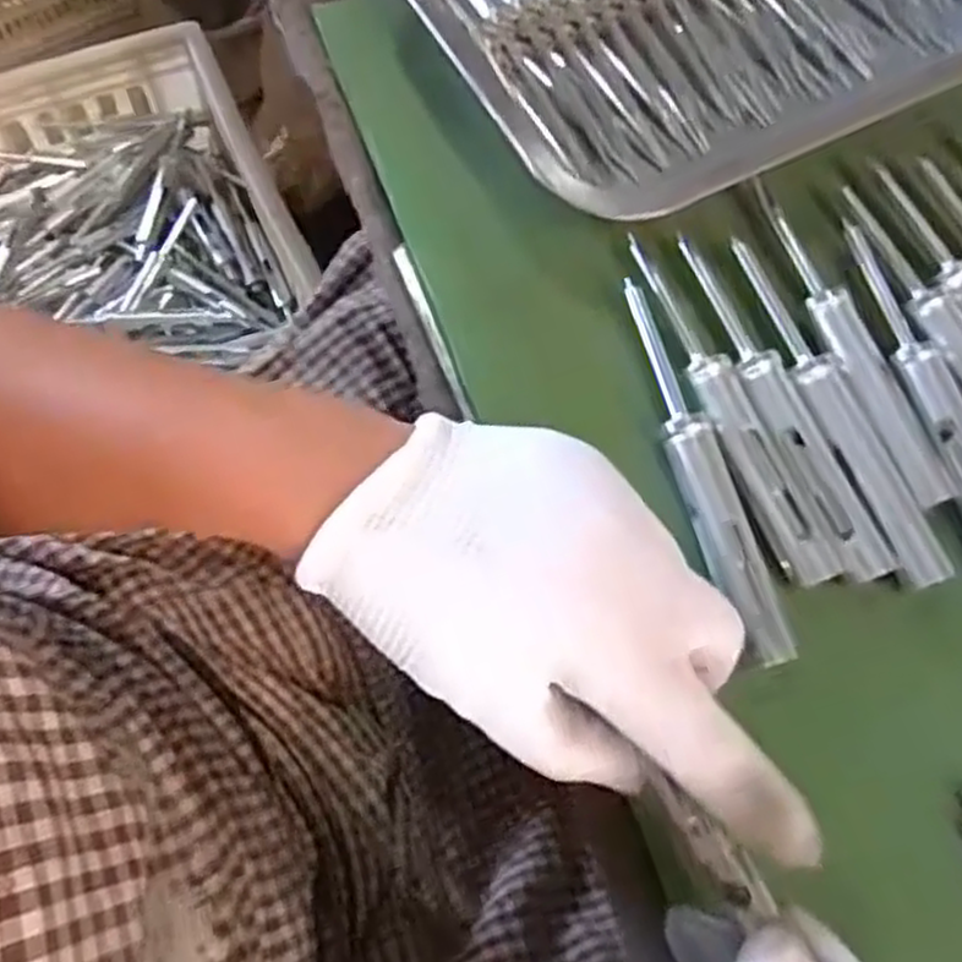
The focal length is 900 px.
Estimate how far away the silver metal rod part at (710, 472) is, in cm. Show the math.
Edges: (623, 281), (777, 664)
Physical size ≈ 14.8 cm
Size in pixels = √((777 − 623)² + (664 − 281)²) = 413 px
Distance from the camera = focal length × physical size ÷ size in pixels = 900 × 14.8 ÷ 413 = 32.3 cm
